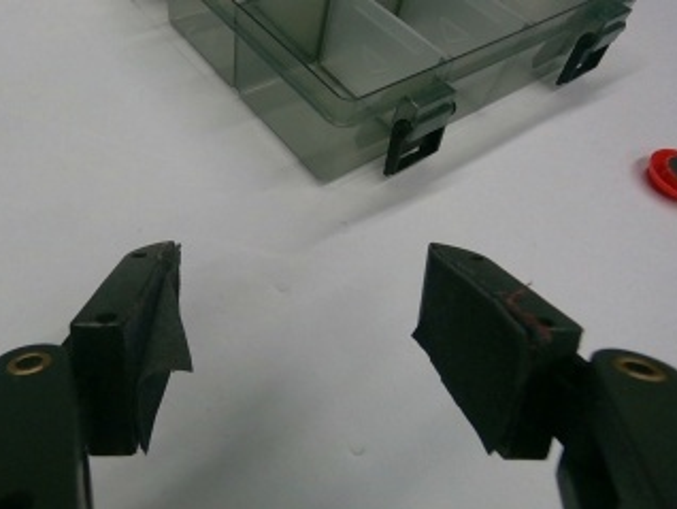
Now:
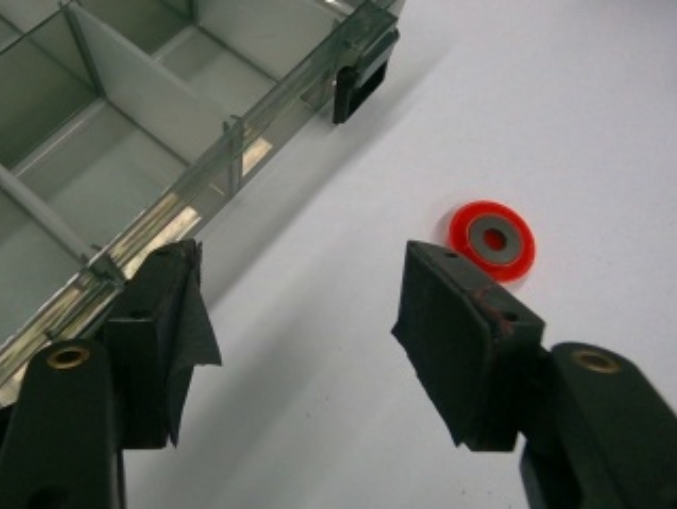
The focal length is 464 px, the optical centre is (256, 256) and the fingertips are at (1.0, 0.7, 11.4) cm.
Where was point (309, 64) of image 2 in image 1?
[561, 21]
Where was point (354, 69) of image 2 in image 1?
[596, 35]
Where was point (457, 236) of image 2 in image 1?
[658, 165]
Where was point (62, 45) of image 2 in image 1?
out of view
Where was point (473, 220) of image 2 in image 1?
[669, 158]
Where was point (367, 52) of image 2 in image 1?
[606, 25]
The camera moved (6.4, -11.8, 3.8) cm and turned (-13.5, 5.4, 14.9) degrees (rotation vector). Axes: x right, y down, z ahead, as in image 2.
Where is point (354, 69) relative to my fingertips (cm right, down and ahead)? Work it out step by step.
In image 1: (596, 35)
Lens distortion: small
Without the rotation = (596, 35) rotated by (13.5, -5.4, -14.9) degrees = (497, -188)
Shift in y = -188 − 69 = -257 px
Pixels from centre = -188 − 256 = -444 px
Depth = (focal length × move down − pixels from centre × move ahead) ÷ shift = (464 × (-11.8) − (-444) × 3.8) ÷ (-257) = (-5475.2 − (-1687.2)) ÷ (-257) = -3788 ÷ (-257) = 14.7 cm
Right of the camera = (x − centre x) × depth ÷ focal length = (354 − 256) × 14.7 ÷ 464 = 3.1 cm
Down from the camera = (y − centre y) × depth ÷ focal length = (69 − 256) × 14.7 ÷ 464 = -5.9 cm
From the fingertips = (right, down, depth) − fingertips = (3.1, -5.9, 14.7) − (1.0, 0.7, 11.4) = (2.1, -6.6, 3.3) cm
Would closing now pinch that exact spot? no
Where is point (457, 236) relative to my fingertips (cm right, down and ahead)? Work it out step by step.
In image 1: (658, 165)
Lens distortion: small
Without the rotation = (658, 165) rotated by (13.5, -5.4, -14.9) degrees = (572, -45)
Shift in y = -45 − 236 = -281 px
Pixels from centre = -45 − 256 = -301 px
Depth = (focal length × move down − pixels from centre × move ahead) ÷ shift = (464 × (-11.8) − (-301) × 3.8) ÷ (-281) = (-5475.2 − (-1143.8)) ÷ (-281) = -4331.4 ÷ (-281) = 15.4 cm
Right of the camera = (x − centre x) × depth ÷ focal length = (457 − 256) × 15.4 ÷ 464 = 6.7 cm
Down from the camera = (y − centre y) × depth ÷ focal length = (236 − 256) × 15.4 ÷ 464 = -0.7 cm
From the fingertips = (right, down, depth) − fingertips = (6.7, -0.7, 15.4) − (1.0, 0.7, 11.4) = (5.7, -1.4, 4.0) cm
Would closing now pinch that exact spot? no
